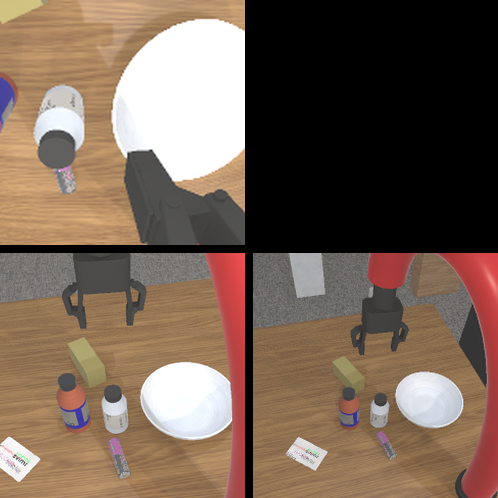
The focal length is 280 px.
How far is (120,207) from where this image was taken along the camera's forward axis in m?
0.386

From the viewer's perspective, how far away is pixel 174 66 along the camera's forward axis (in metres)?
0.299

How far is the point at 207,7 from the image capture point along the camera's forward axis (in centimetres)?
28.0

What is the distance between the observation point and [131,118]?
305 millimetres

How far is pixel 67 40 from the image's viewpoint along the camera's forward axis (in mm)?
272

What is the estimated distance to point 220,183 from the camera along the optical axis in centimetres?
39.8

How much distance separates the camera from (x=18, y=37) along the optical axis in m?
0.263

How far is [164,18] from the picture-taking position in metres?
0.278

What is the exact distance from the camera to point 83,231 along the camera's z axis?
0.401 meters
